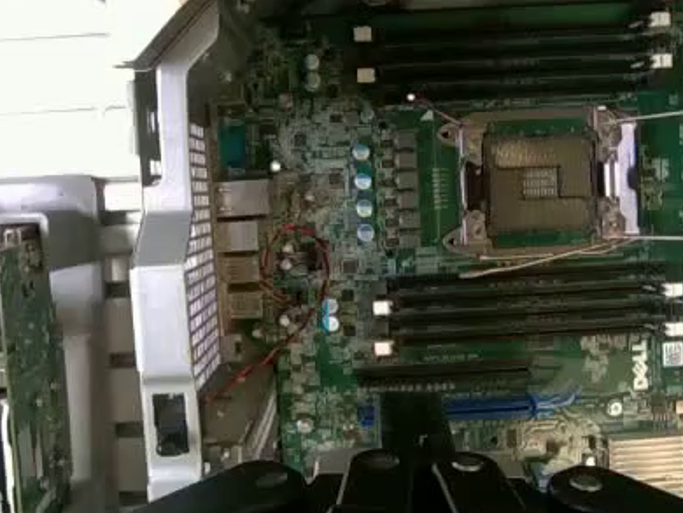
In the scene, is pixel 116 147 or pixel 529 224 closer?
pixel 529 224

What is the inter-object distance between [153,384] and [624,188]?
24.9 cm

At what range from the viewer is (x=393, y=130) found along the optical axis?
35.2cm

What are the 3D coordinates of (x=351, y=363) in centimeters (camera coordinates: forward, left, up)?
(36.5, -0.5, -5.6)

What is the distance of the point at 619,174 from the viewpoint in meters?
0.343

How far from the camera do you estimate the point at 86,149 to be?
38.0 centimetres

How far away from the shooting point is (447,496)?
0.105 m

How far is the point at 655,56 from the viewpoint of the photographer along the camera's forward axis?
331 millimetres

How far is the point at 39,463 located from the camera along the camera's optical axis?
0.331 m

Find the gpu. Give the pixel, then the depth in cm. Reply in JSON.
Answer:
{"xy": [32, 365], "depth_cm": 32.7}

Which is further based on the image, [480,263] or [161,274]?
[480,263]

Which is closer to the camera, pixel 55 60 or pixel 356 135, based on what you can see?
pixel 356 135

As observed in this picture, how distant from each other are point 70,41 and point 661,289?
1.114 ft

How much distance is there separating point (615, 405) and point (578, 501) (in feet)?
0.941

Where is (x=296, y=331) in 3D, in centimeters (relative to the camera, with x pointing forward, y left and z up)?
(36.1, 2.3, -3.9)

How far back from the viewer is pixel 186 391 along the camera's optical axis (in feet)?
0.700

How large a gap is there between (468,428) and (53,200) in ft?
0.837

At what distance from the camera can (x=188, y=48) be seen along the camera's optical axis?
21.8cm
